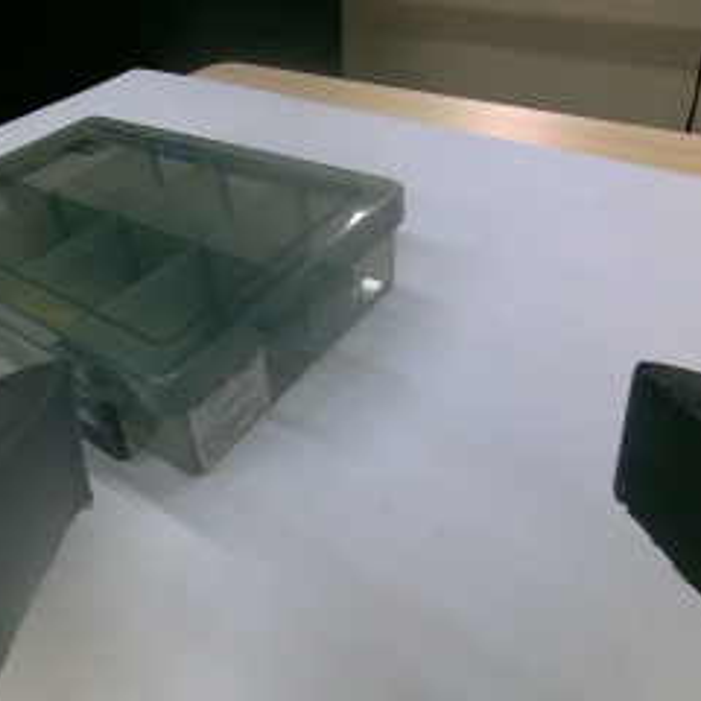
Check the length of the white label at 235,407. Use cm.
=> 3.4
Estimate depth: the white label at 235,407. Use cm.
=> 21.1
